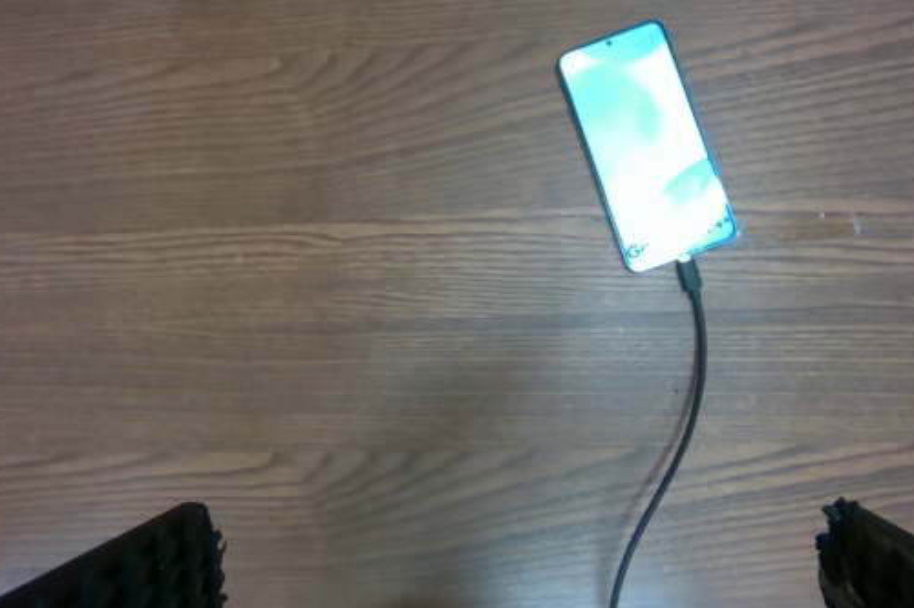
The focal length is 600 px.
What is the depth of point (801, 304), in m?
0.39
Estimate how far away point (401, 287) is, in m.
0.41
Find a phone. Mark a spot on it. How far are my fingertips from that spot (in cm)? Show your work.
Where the fingertips would meet: at (498, 540), depth ~ 9.5 cm
Phone: at (655, 170), depth ~ 39.2 cm
Ahead = object depth - fingertip depth = 39.2 - 9.5 = 29.7 cm
Right of the fingertips ~ 10.1 cm
Down from the fingertips ~ -13.9 cm
Straight-line distance = sqrt(ahead**2 + right**2 + down**2) = sqrt(29.7**2 + 10.1**2 + (-13.9)**2) = 34.3 cm
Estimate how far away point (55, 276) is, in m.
0.44
